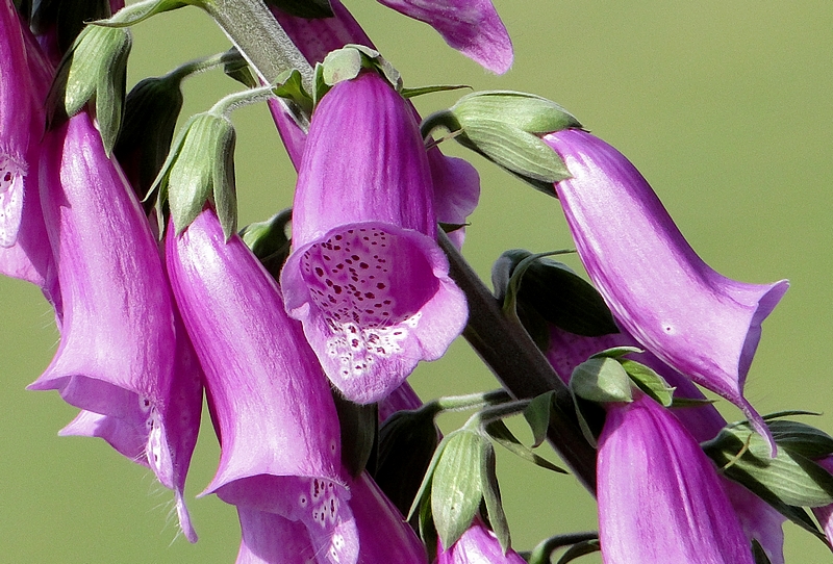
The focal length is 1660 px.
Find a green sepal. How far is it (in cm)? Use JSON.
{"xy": [508, 132], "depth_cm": 19.7}
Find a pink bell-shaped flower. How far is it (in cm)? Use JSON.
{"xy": [369, 244], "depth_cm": 19.4}
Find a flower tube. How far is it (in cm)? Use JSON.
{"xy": [114, 312], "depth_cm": 19.6}
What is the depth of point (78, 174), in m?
0.20
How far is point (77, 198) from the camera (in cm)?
20.1
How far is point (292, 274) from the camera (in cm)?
18.1
